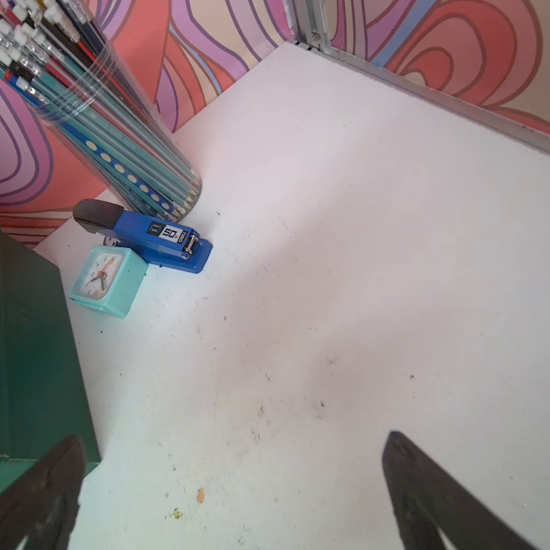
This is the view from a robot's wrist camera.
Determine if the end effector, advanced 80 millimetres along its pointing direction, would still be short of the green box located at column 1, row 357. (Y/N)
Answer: Y.
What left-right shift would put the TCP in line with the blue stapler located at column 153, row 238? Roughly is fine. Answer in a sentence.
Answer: Seen from the wrist camera, the blue stapler located at column 153, row 238 is offset from the fingertips by 79 millimetres to the left.
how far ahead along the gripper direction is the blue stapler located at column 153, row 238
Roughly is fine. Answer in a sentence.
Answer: Measured along the approach axis, the fingertips are short of the blue stapler located at column 153, row 238 by 203 millimetres.
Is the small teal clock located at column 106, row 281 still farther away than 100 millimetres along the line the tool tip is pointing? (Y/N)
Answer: Y.
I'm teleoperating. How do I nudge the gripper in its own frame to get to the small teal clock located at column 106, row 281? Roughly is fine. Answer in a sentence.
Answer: The gripper should go 129 millimetres to the left, 51 millimetres down and 201 millimetres forward.
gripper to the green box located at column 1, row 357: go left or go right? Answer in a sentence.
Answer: Relative to the gripper, the green box located at column 1, row 357 is on the left.
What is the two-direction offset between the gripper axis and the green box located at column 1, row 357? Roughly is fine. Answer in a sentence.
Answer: It's 171 millimetres to the left and 61 millimetres down in the gripper's frame.
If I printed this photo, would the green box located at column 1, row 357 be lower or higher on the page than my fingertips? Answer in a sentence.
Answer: In the photo, the green box located at column 1, row 357 appears higher than the fingertips.
